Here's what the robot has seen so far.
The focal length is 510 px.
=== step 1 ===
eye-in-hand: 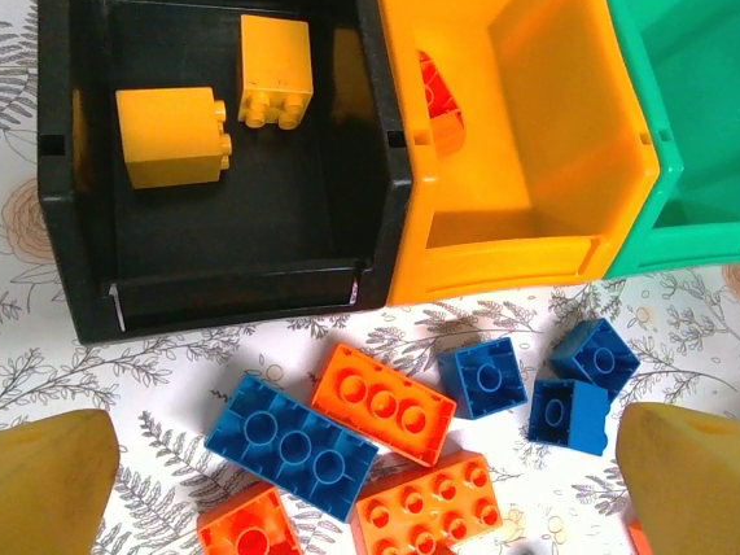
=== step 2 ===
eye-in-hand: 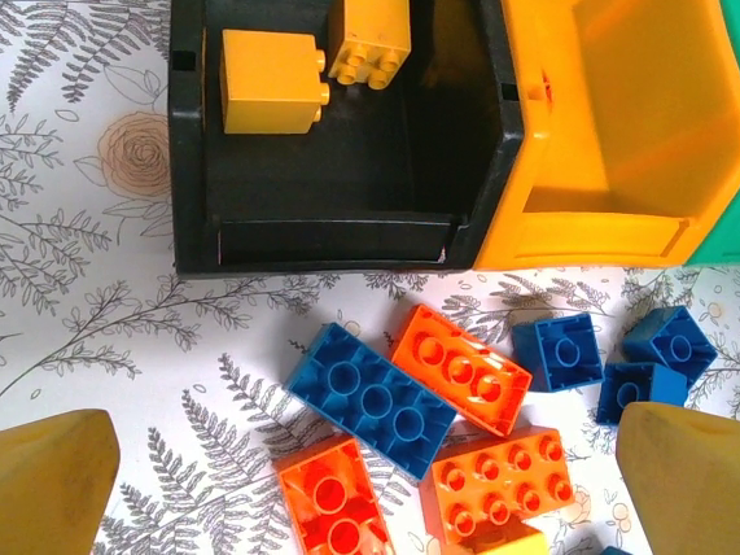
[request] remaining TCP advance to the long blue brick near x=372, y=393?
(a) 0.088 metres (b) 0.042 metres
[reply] (a) 0.088 metres
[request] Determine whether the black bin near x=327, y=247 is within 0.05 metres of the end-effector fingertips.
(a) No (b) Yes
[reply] (a) No
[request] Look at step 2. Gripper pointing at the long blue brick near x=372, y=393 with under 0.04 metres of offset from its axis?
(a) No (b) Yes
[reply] (a) No
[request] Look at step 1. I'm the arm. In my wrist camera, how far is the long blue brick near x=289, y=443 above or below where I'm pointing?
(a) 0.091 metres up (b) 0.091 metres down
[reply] (b) 0.091 metres down
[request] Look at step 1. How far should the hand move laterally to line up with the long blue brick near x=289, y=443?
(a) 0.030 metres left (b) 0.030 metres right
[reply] (a) 0.030 metres left
